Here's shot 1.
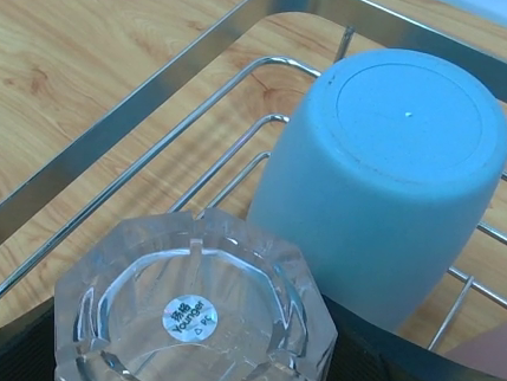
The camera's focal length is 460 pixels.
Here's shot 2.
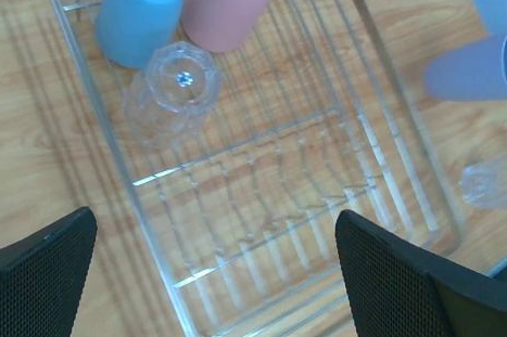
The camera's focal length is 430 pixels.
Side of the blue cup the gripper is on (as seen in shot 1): left
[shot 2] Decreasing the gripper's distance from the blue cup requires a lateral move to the left.
